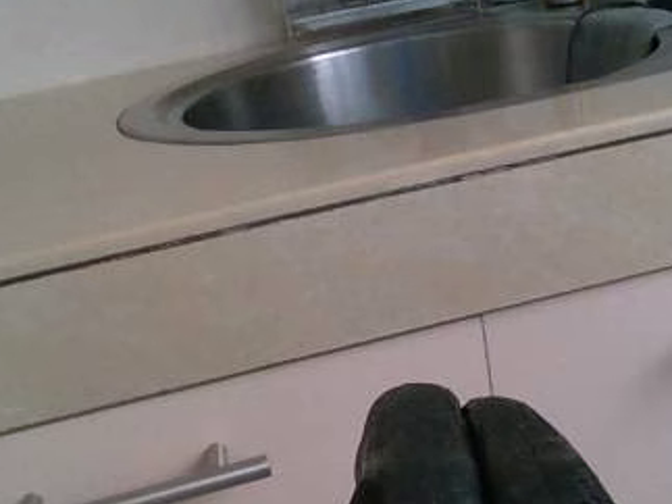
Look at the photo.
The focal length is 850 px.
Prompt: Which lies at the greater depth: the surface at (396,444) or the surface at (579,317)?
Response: the surface at (579,317)

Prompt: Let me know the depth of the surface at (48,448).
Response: 15.1 inches

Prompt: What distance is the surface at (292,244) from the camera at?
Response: 14.4 inches

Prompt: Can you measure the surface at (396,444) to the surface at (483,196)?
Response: 11.8 inches

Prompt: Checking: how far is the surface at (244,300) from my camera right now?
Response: 14.6 inches

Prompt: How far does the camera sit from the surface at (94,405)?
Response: 14.9 inches

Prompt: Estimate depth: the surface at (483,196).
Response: 14.6 inches

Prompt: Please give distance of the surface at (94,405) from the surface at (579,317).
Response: 9.0 inches

